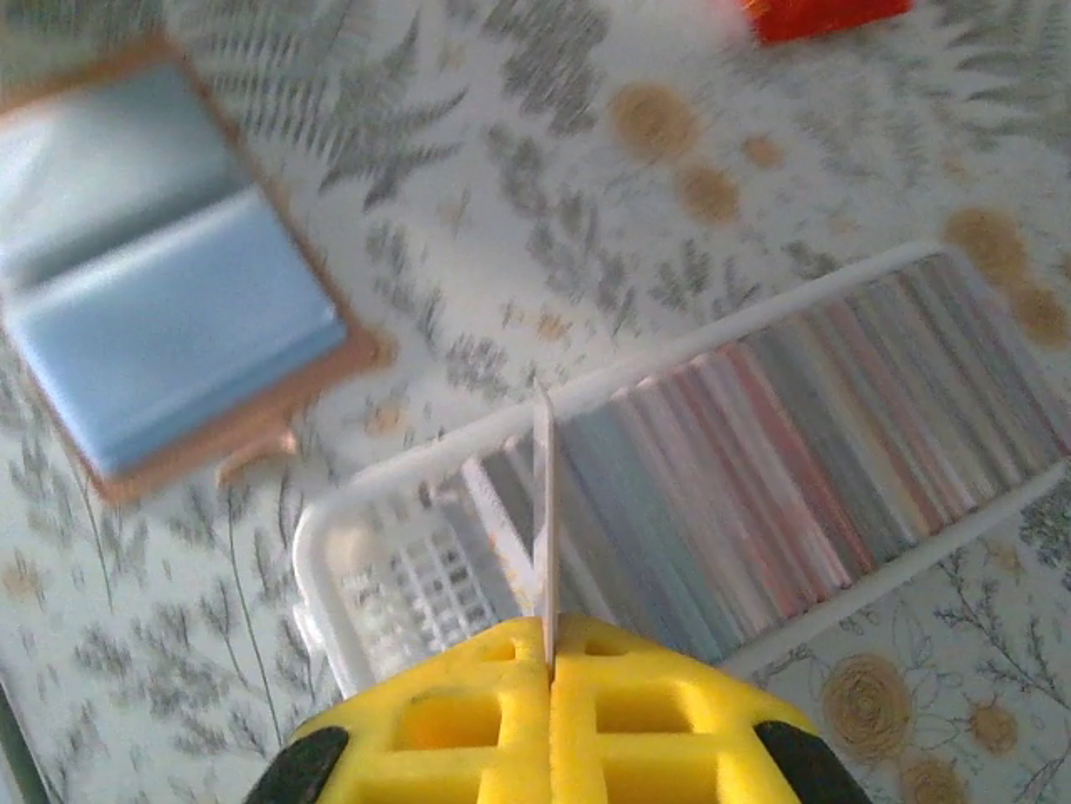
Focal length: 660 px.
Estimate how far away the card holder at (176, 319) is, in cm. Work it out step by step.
Physical size: about 10.6 cm
Edges: (25, 363), (270, 185)
Apparent size = sqrt((270 - 25)^2 + (363 - 185)^2) = 303 px
Depth = focal length * physical size / apparent size = 660 * 10.6 / 303 = 23.1 cm
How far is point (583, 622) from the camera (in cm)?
8.6
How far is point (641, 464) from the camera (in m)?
0.20
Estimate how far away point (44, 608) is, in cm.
21.1
